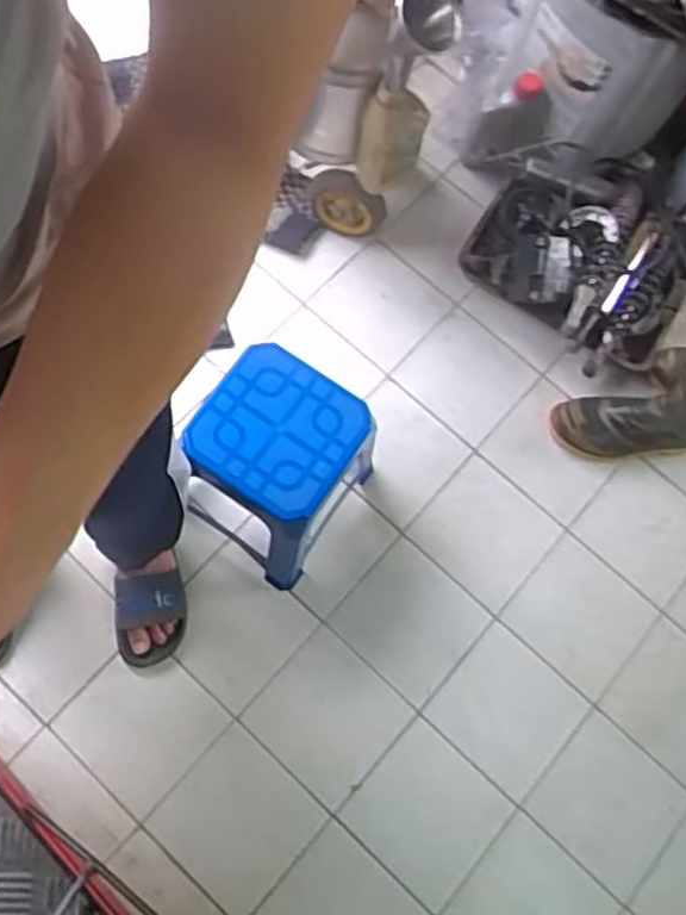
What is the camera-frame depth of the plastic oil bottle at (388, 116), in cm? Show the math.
Edges: (413, 56), (371, 193)
Actual span across the view ≈ 22.3 cm
Span in pixels = √((413 − 371)² + (193 − 56)²) = 143 px
Focal length ≈ 820 px
Depth = focal length × actual span / span in pixels = 820 × 22.3 / 143 = 127.9 cm
